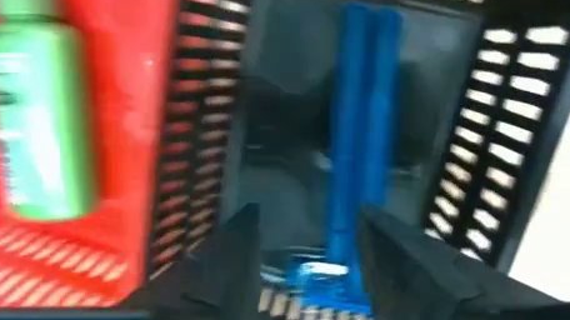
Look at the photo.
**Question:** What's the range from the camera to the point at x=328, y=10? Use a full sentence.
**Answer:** The depth of the point at x=328, y=10 is 15.4 centimetres.

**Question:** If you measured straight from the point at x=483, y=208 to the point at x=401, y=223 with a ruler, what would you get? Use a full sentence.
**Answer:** As the crow flies, the point at x=483, y=208 to the point at x=401, y=223 is 4.9 centimetres.

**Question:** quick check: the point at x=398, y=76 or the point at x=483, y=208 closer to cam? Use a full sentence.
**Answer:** Between the point at x=398, y=76 and the point at x=483, y=208, the one that comes first in depth is the point at x=483, y=208.

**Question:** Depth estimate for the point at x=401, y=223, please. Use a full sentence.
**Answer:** From the viewpoint of this photo, the point at x=401, y=223 is 9.4 centimetres away.

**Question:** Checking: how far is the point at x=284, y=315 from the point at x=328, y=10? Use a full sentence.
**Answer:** The point at x=284, y=315 and the point at x=328, y=10 sit about 12.3 centimetres from each other.

